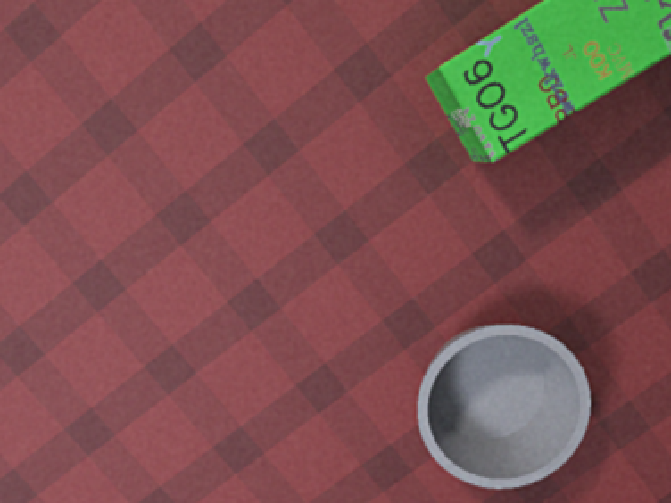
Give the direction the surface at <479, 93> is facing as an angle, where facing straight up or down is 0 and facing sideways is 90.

0 deg

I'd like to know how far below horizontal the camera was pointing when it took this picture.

82 deg

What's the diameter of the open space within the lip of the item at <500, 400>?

4.6 cm

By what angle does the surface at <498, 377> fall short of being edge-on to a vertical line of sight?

90 deg

